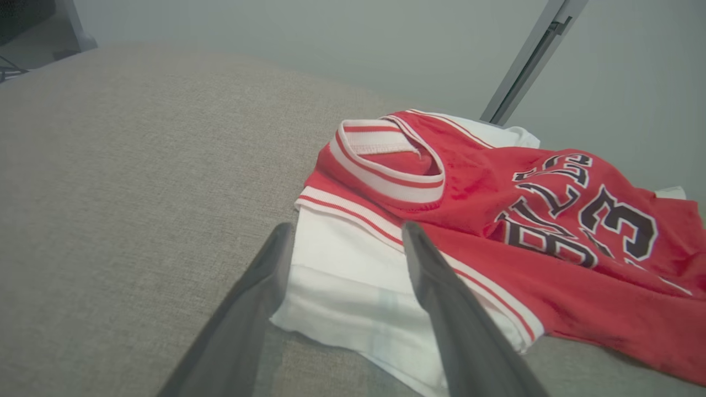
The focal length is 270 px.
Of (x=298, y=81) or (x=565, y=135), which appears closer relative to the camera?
(x=298, y=81)

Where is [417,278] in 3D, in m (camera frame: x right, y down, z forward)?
(0.020, 0.021, 0.085)

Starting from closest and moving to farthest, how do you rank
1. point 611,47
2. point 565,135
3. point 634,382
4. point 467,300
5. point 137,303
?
point 467,300 < point 137,303 < point 634,382 < point 611,47 < point 565,135

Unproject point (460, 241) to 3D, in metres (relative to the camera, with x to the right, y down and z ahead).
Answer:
(0.067, 0.018, 0.170)

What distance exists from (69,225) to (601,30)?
0.838 m

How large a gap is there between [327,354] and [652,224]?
0.281 m

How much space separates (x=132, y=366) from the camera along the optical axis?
0.365ft

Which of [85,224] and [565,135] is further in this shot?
[565,135]

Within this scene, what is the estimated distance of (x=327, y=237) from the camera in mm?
165

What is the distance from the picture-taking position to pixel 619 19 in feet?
1.612

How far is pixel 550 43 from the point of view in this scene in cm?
54.3

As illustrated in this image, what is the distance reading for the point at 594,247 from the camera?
0.176 m

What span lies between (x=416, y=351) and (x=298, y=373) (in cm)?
5.8

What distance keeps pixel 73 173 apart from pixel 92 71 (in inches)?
6.67

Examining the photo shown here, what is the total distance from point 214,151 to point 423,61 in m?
0.541

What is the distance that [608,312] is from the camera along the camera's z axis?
0.157m

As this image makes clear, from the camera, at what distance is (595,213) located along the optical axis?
0.208 meters

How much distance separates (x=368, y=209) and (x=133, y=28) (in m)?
0.765

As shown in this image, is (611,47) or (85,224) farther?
(611,47)

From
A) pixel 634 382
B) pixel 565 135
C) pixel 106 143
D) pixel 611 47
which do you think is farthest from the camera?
pixel 565 135

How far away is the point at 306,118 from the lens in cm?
25.9

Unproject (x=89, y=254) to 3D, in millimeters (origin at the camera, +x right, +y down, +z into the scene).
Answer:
(-136, 21, 135)

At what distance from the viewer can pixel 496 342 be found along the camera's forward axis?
5.9 centimetres
